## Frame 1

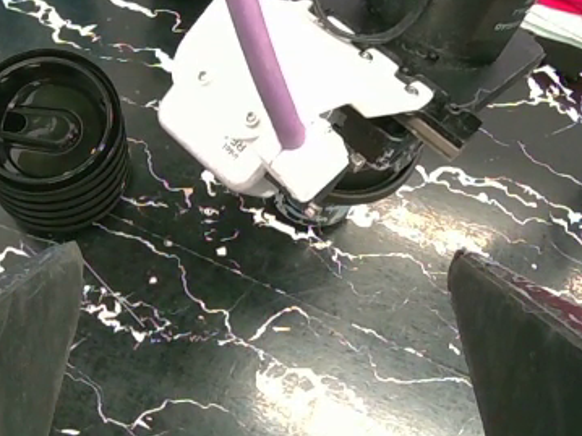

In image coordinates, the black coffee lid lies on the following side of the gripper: left.
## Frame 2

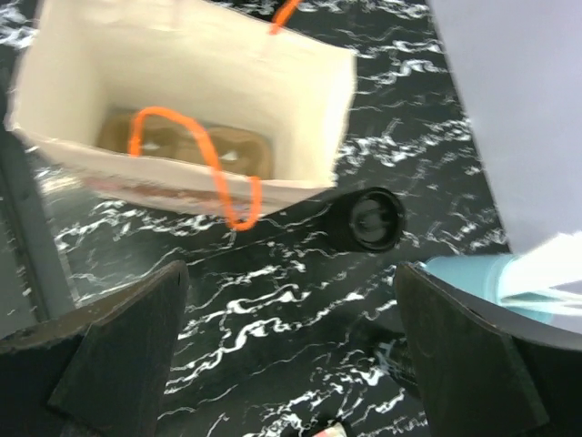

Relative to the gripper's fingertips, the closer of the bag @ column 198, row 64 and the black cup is the bag.
